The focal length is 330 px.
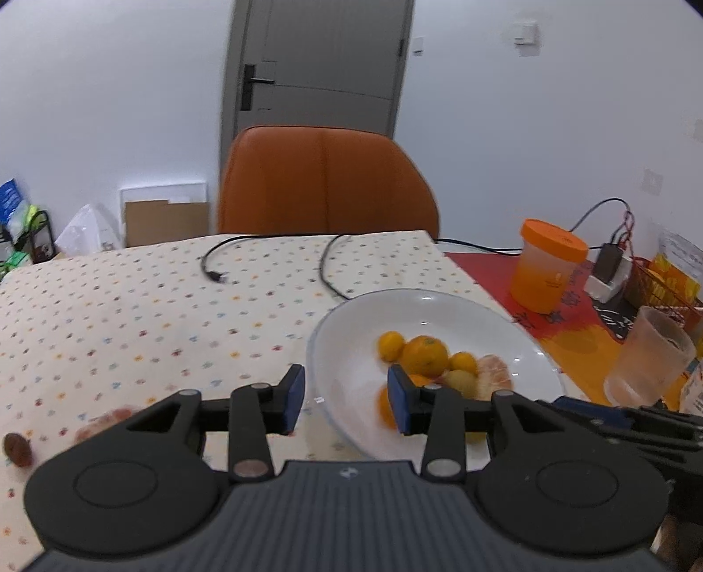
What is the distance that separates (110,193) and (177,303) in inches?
57.01

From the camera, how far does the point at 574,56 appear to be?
0.582 meters

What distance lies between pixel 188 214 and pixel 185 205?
0.046 metres

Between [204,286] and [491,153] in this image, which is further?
[491,153]

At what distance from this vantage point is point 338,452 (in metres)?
0.191

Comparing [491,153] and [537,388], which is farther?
[491,153]

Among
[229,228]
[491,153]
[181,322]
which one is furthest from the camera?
[491,153]

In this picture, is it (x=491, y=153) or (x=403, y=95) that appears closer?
(x=491, y=153)

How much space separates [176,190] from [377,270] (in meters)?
1.354

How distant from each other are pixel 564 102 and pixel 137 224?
1752 millimetres

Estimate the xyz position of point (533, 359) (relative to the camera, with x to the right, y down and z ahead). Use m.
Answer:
(0.159, 0.064, 0.252)

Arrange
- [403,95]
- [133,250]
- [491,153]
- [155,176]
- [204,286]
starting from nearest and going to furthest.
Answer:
1. [204,286]
2. [133,250]
3. [491,153]
4. [155,176]
5. [403,95]

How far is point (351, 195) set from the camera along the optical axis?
2.102 feet

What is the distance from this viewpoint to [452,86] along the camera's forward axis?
3.661 feet

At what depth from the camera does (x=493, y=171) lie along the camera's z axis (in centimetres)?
100.4

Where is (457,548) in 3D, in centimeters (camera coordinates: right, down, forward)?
(1.7, 4.1, 3.7)

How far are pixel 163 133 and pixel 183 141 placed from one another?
0.356 feet

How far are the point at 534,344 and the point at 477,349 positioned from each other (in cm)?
5.5

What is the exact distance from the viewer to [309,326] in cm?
30.1

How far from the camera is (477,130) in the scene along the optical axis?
1040mm

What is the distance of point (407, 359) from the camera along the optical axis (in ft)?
0.794

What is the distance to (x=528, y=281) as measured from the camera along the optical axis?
387 millimetres

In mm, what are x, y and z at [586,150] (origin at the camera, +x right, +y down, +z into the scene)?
(619, -361, 649)
